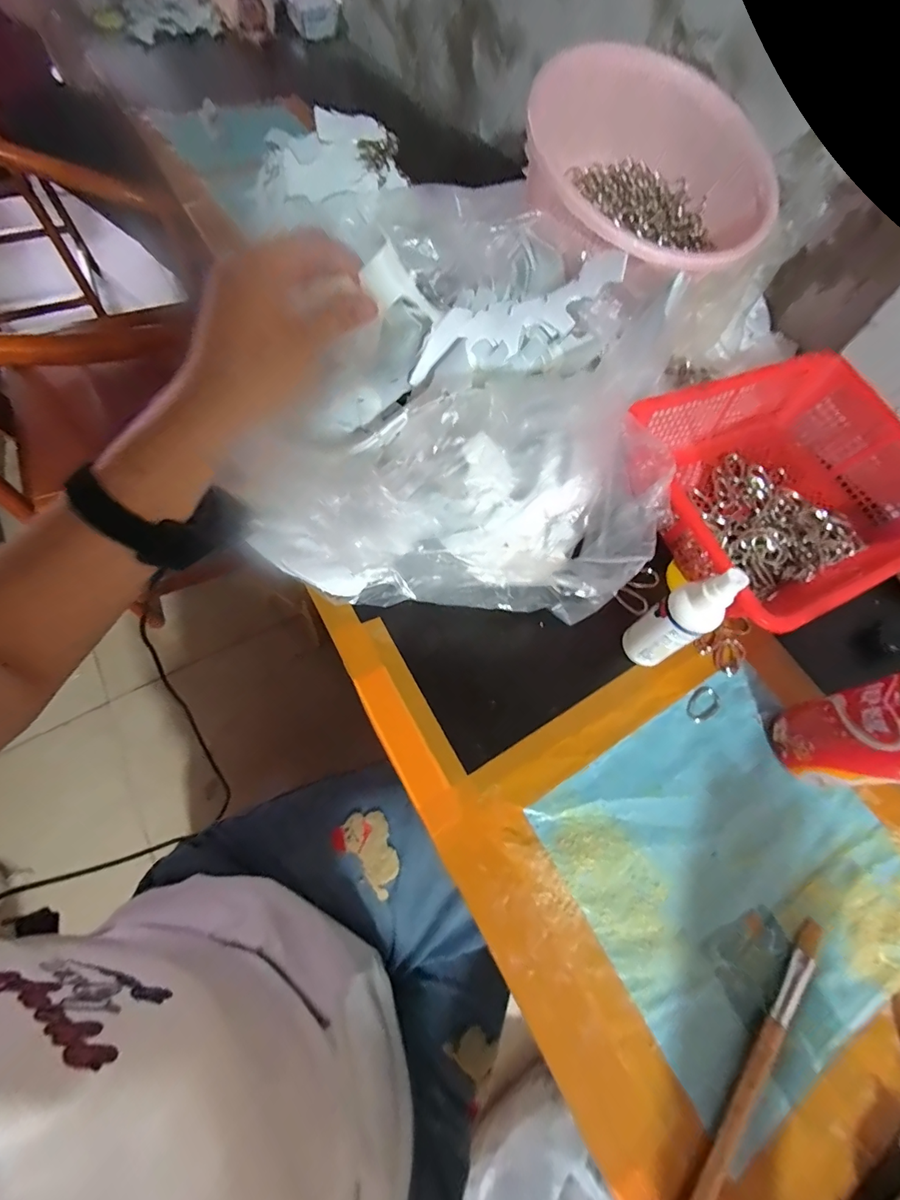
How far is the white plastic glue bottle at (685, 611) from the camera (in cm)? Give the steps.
Edges: (623, 652), (748, 578)
Actual size ≈ 11.1 cm
Apparent size = √((748 − 623)² + (652 − 578)²) = 145 px
Focal length ≈ 440 px
Depth = focal length × actual size ÷ apparent size = 440 × 11.1 ÷ 145 = 33.7 cm
